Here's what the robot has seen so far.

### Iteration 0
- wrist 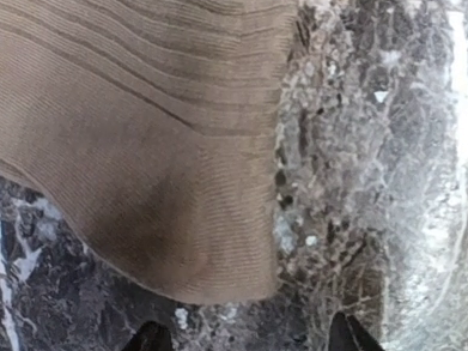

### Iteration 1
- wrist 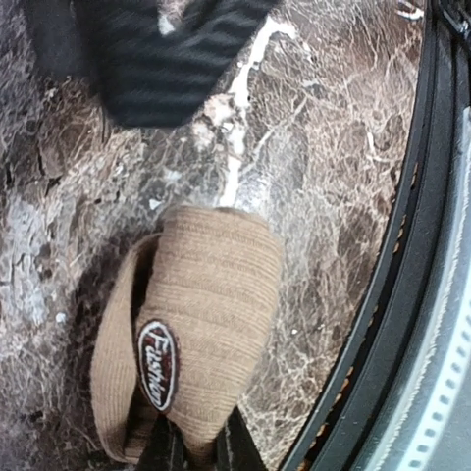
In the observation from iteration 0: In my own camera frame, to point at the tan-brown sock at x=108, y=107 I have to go up.
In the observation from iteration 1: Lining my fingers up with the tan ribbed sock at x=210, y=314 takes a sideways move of 0.2 cm to the right.
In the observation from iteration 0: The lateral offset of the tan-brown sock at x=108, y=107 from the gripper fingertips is 4.3 cm to the left.
